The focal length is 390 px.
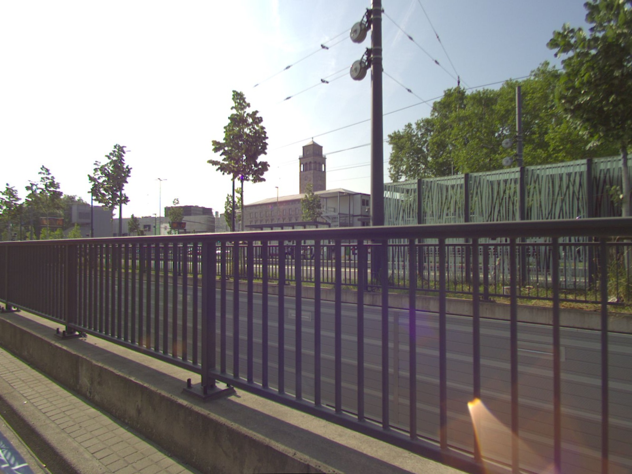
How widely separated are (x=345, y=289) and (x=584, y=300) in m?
4.26

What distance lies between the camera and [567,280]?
8312 millimetres

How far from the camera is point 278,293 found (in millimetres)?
9956

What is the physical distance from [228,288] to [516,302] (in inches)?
290

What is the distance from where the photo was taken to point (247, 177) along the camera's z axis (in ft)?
42.3

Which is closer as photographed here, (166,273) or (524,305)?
(524,305)

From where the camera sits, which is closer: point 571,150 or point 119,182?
point 119,182

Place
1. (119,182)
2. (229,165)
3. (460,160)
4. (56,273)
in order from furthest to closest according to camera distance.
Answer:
(460,160)
(119,182)
(229,165)
(56,273)

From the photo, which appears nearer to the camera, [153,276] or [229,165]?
[229,165]

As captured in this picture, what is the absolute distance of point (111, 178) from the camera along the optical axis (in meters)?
19.6

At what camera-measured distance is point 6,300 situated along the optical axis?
5687mm

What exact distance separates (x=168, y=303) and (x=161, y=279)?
0.93 meters

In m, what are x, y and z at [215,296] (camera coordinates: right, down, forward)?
(-2.92, 1.70, 11.38)

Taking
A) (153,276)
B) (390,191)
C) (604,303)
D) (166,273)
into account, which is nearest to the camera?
(604,303)

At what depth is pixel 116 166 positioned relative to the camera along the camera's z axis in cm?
1899

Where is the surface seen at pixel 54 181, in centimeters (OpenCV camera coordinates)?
(-1746, -356, 2561)

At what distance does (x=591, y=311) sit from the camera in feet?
19.4

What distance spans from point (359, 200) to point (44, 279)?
48672mm

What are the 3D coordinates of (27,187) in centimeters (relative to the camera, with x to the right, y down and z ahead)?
(-1849, -308, 2456)

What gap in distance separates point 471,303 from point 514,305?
2.31 ft

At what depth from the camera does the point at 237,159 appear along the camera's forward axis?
1265cm

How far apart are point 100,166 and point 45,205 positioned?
9.43m

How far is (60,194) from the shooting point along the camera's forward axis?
84.1ft
